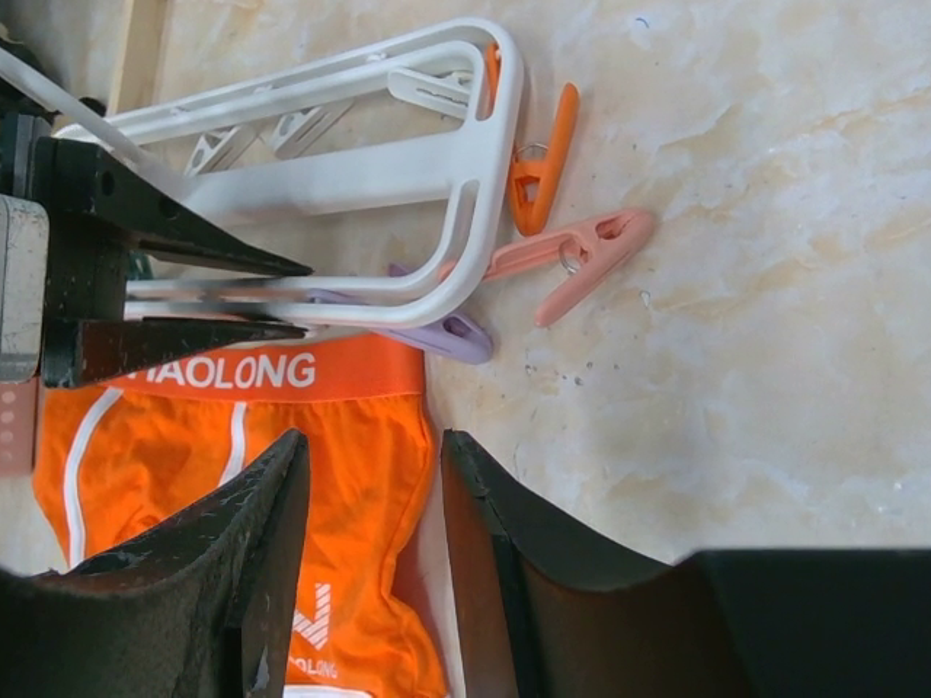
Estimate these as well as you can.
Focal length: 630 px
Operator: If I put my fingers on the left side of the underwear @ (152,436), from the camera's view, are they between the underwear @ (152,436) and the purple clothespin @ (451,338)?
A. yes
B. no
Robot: B
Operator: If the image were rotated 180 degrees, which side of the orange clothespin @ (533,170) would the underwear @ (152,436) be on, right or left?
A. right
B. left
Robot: A
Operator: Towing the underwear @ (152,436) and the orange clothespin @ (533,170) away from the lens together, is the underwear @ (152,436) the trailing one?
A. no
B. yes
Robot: A
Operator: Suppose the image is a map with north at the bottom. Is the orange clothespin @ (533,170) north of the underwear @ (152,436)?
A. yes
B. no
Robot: B
